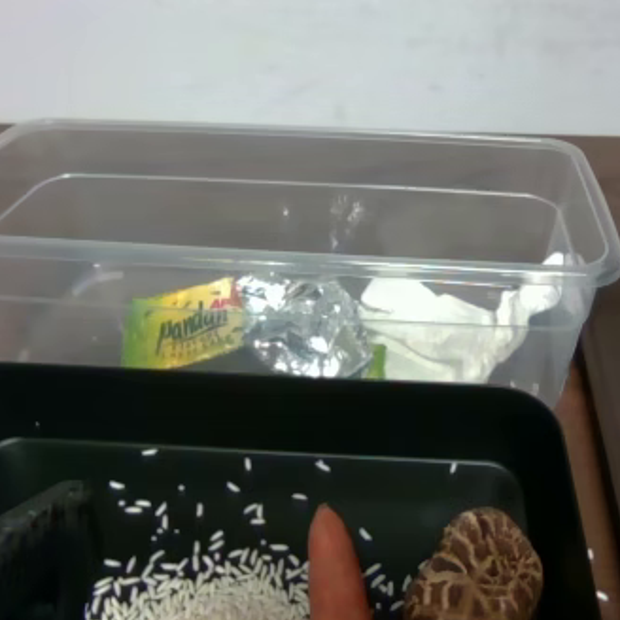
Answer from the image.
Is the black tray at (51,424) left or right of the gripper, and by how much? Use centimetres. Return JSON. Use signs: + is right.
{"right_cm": -16.0}
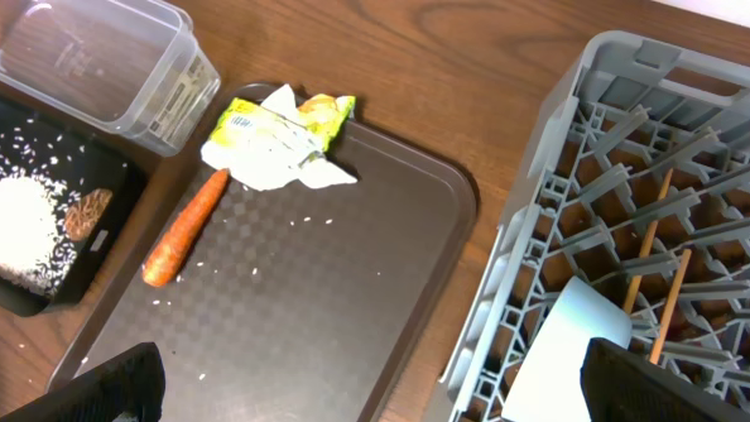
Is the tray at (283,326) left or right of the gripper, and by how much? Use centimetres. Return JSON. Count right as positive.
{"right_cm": -9.0}
